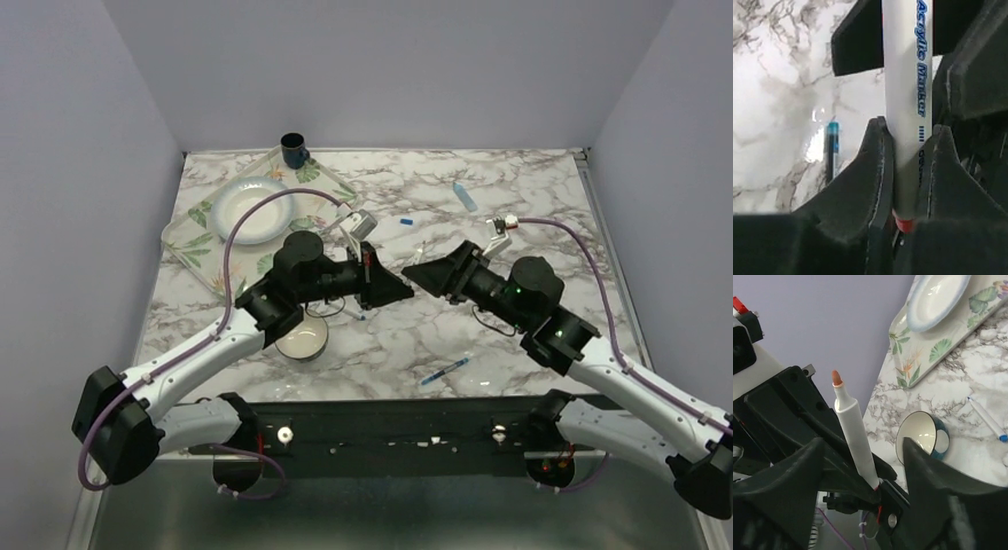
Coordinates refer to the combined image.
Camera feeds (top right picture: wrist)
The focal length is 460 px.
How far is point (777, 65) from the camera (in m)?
0.416
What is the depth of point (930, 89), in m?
0.122
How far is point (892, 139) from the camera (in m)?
0.124
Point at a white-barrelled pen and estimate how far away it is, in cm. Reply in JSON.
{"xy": [911, 13], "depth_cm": 11.0}
